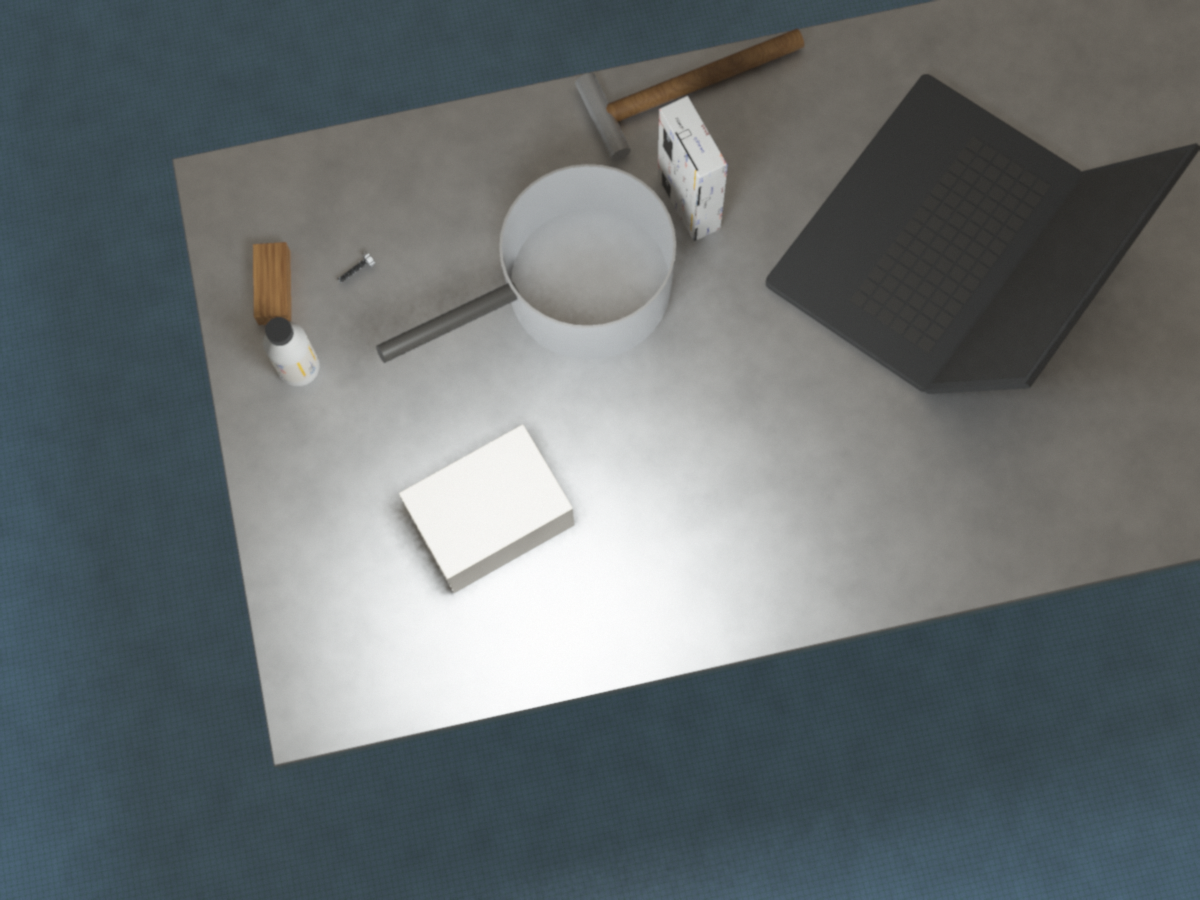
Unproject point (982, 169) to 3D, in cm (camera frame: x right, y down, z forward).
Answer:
(46.0, -33.7, 215.9)

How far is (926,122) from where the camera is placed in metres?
2.179

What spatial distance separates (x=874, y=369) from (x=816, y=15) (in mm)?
1226

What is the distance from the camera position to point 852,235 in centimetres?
213.9

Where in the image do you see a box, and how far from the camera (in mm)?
[488, 508], 1982 mm

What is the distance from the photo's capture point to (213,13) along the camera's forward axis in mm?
3157

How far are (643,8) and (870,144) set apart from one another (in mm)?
1081

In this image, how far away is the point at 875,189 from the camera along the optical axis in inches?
84.85

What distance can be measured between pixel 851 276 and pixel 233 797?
131.0cm

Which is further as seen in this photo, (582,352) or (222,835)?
(222,835)

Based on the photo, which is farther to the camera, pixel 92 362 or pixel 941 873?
pixel 92 362

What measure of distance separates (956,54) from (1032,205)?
223 millimetres

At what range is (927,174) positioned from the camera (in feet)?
7.085

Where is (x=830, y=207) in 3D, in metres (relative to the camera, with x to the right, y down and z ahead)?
(0.276, -0.290, 2.150)

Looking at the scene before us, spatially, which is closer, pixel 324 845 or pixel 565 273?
pixel 565 273

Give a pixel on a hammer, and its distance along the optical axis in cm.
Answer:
(674, 88), 218.5 cm

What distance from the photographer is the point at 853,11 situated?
3134 mm

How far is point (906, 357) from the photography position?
6.873ft

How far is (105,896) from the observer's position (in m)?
2.734
